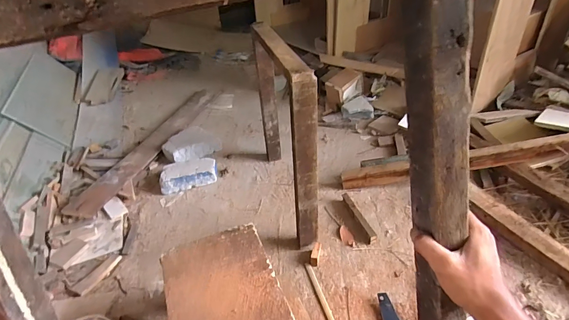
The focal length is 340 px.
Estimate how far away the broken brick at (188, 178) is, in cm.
132.7
